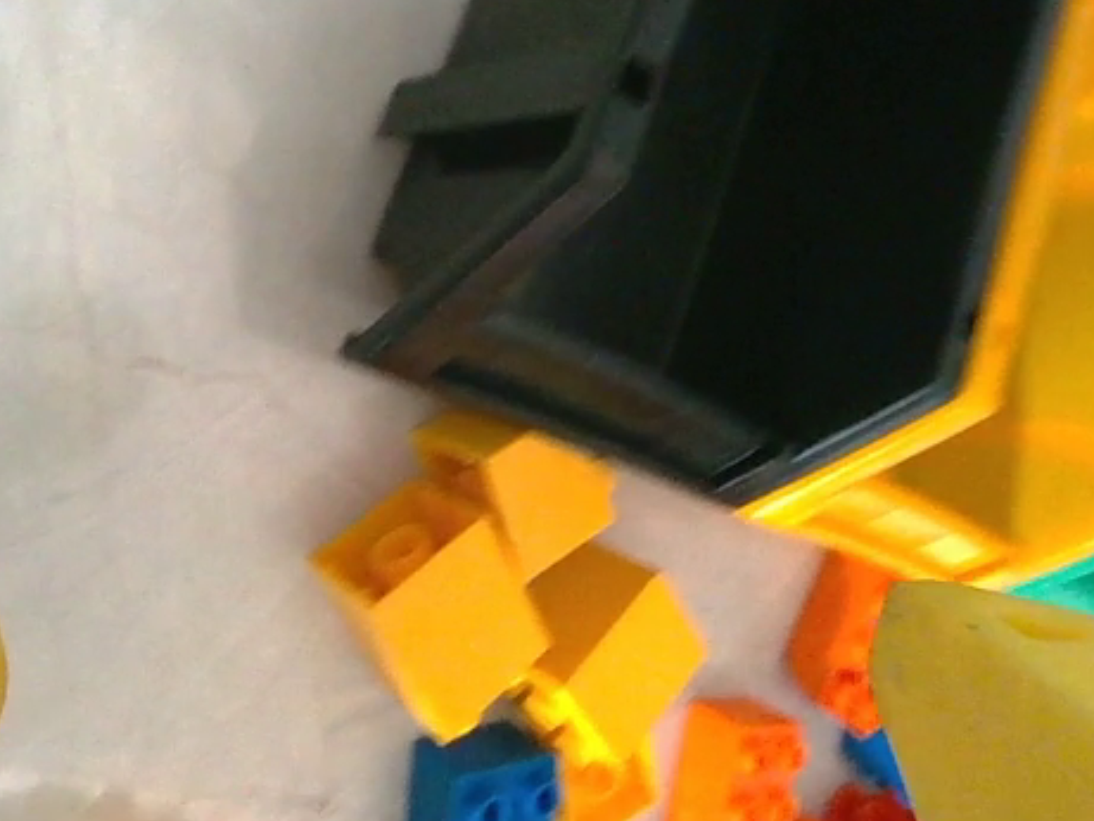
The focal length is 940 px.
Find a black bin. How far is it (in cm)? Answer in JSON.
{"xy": [691, 219], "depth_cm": 26.5}
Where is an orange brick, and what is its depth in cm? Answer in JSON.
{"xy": [829, 644], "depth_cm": 29.2}
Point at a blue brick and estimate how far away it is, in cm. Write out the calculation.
Position in the image: (485, 788)
Opposite edges: (411, 785), (558, 785)
Span in the image = 558 - 411 = 147 px
True span ≈ 3.5 cm
Distance from the camera = focal length × true span / span in the image = 940 × 3.5 / 147 = 22.4 cm
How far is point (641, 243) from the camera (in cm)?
25.5
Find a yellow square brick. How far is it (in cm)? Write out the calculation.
Position in the image: (423, 575)
Opposite edges: (377, 507), (502, 695)
Span in the image = √((502 - 377)² + (695 - 507)²) = 226 px
True span ≈ 4.9 cm
Distance from the camera = focal length × true span / span in the image = 940 × 4.9 / 226 = 20.4 cm
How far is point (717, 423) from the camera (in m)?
0.22
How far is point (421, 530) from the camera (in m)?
0.20
